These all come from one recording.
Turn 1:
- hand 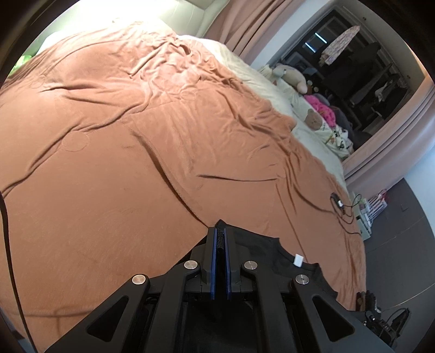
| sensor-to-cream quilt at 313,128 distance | 1248 mm |
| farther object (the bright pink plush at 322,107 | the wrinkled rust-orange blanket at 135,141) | the bright pink plush |
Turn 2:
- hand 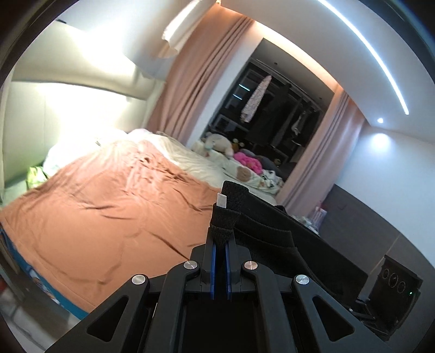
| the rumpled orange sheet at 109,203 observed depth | 568 mm |
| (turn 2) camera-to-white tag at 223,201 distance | 113 mm |
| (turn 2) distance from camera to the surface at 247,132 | 2337 mm |
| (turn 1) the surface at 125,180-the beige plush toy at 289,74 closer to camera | the surface at 125,180 |
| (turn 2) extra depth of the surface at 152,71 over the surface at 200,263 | 1065 mm |
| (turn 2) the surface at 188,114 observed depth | 1561 mm |
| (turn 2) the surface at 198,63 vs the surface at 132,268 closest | the surface at 132,268 |
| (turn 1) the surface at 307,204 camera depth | 487 mm |
